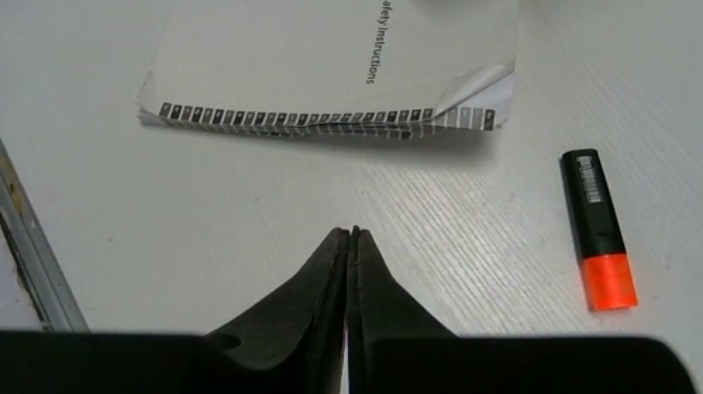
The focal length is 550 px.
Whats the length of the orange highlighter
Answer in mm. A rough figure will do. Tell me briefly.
Best guess, 103 millimetres.
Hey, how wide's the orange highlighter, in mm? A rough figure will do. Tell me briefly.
The orange highlighter: about 27 millimetres.
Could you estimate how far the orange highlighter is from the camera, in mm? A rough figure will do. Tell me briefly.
Roughly 340 millimetres from the viewpoint.
